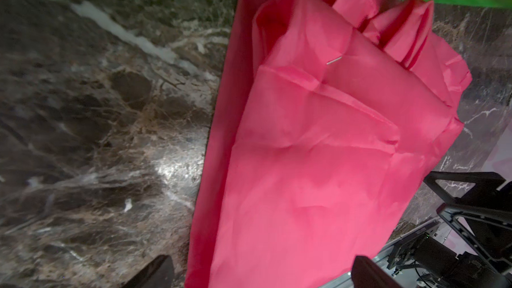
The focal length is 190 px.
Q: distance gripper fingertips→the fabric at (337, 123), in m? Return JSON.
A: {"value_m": 0.095}
